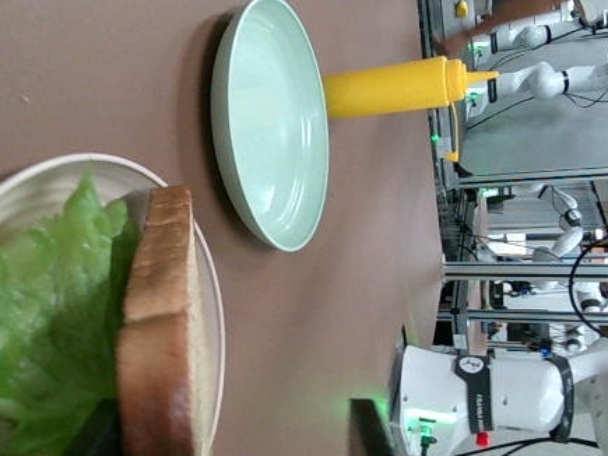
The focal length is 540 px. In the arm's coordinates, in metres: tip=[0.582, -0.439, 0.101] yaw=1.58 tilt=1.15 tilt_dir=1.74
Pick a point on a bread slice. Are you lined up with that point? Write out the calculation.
Bread slice: pixel (164, 364)
Where the gripper would land if lowered straight down: (201, 417)
Gap right in the image ≈ -0.027 m
Gap up in the image ≈ 0.022 m
Image right, in the arm's axes = (cos(yaw), sin(yaw)) = (cos(1.58), sin(1.58)) = (-0.009, 1.000)
Image up, in the arm's axes = (-sin(yaw), cos(yaw)) = (-1.000, -0.009)
Move = gap right × image right + gap up × image up = -0.027 × (-0.009, 1.000) + 0.022 × (-1.000, -0.009) = (-0.022, -0.027) m
Goal = tip + move = (0.582, -0.439) + (-0.022, -0.027) = (0.560, -0.466) m
Length of the move = √((-0.022)² + (-0.027)²) = 0.035 m
Lined up (within 0.02 m)? 0.035 ≥ 0.02, so no
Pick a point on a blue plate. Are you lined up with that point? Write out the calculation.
Blue plate: pixel (270, 112)
Where the gripper would land if lowered straight down: (201, 417)
Gap right in the image ≈ 0.261 m
Gap up in the image ≈ 0.166 m
Image right, in the arm's axes = (cos(yaw), sin(yaw)) = (cos(1.58), sin(1.58)) = (-0.009, 1.000)
Image up, in the arm's axes = (-sin(yaw), cos(yaw)) = (-1.000, -0.009)
Move = gap right × image right + gap up × image up = 0.261 × (-0.009, 1.000) + 0.166 × (-1.000, -0.009) = (-0.168, 0.260) m
Goal = tip + move = (0.582, -0.439) + (-0.168, 0.260) = (0.414, -0.179) m
Length of the move = √((-0.168)² + 0.260²) = 0.310 m
Lined up (within 0.02 m)? 0.310 ≥ 0.02, so no
